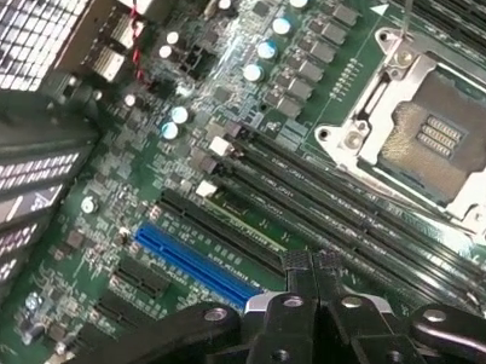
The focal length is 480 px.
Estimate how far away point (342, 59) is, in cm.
23.6
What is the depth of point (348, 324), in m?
0.097
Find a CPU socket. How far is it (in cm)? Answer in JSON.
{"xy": [437, 137], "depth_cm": 23.3}
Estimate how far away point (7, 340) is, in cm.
24.7
